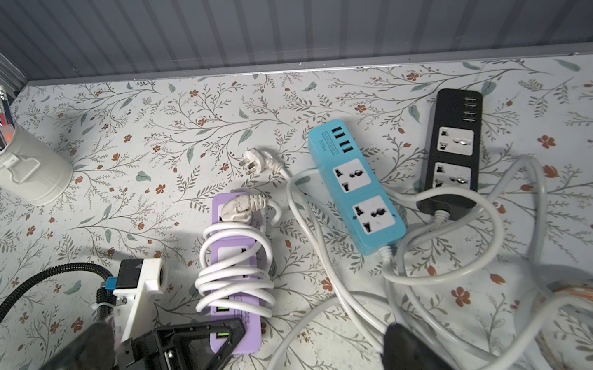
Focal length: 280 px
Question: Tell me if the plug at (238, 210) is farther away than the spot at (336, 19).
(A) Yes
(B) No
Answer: B

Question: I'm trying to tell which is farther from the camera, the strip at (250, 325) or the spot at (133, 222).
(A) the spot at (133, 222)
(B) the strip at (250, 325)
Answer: A

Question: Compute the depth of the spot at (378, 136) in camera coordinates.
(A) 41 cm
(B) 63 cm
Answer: A

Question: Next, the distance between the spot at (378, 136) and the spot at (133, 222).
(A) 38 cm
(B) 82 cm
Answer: A

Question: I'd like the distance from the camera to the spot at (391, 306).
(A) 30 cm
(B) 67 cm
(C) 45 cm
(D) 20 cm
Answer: A

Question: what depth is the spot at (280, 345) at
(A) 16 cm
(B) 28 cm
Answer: B

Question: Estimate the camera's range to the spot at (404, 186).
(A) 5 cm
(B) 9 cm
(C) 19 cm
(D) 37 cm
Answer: D

